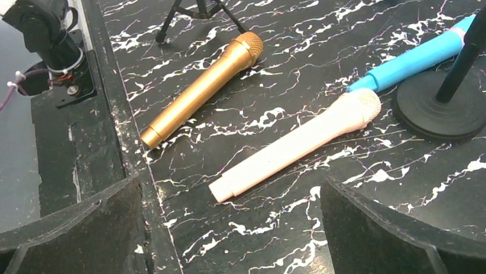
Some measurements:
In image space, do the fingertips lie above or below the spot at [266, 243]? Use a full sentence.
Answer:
In the image, the fingertips are above the spot at [266, 243].
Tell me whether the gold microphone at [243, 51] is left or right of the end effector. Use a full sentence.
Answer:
For alignment with the gold microphone at [243, 51], the direction of travel is right.
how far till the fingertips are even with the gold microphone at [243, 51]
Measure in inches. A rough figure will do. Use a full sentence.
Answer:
The fingertips would draw level with the gold microphone at [243, 51] after a forward move of 13 inches.
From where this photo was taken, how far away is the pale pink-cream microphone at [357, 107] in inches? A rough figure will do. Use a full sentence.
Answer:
The camera is separated from the pale pink-cream microphone at [357, 107] by 15 inches.
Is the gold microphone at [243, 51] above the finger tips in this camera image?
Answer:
Yes.
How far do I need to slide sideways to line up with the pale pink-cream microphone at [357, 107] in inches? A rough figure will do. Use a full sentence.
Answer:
With respect to the gripper tips, the lateral displacement of the pale pink-cream microphone at [357, 107] is 6 inches right.
